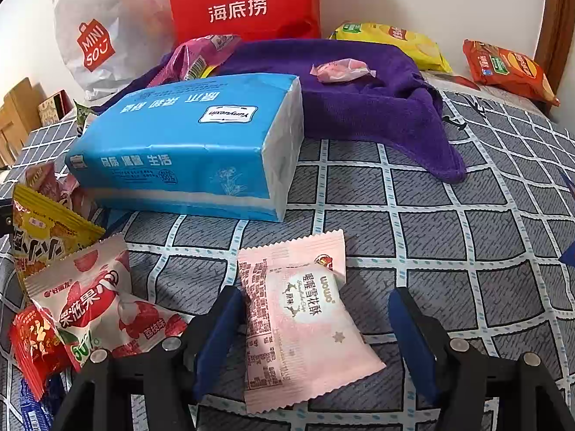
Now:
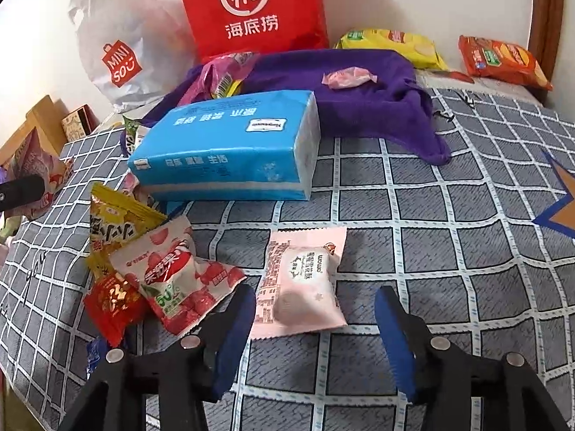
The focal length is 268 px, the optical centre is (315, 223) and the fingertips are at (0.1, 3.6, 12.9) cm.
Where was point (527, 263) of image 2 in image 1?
[558, 317]
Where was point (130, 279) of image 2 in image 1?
[47, 317]
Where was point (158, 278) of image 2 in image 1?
[75, 322]
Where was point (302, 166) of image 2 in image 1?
[273, 174]
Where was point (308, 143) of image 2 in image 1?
[286, 143]
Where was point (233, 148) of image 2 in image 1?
[180, 145]
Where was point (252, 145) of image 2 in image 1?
[203, 141]
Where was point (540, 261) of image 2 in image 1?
[567, 311]
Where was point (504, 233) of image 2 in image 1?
[534, 279]
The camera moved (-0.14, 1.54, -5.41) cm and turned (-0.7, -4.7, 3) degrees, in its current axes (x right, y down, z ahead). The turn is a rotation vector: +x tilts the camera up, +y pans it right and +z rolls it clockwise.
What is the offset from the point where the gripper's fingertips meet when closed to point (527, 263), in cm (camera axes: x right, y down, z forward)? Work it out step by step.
Same point in image 1: (558, 317)
Lens distortion: too large to triangulate
Estimated depth ~ 13.8 cm
Right of the camera ~ 14.3 cm
Down from the camera ~ 2.7 cm
From the fingertips = (right, down, depth) - fingertips = (14.3, 2.7, 13.8) - (0.1, 3.6, 12.9) = (14.2, -0.9, 0.9) cm
Between the fingers? no
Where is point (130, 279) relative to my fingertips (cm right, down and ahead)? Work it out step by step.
Same point in image 1: (47, 317)
Lens distortion: too large to triangulate
Estimated depth ~ 13.5 cm
Right of the camera ~ -11.5 cm
Down from the camera ~ 3.5 cm
From the fingertips = (right, down, depth) - fingertips = (-11.5, 3.5, 13.5) - (0.1, 3.6, 12.9) = (-11.6, -0.1, 0.6) cm
Between the fingers? no
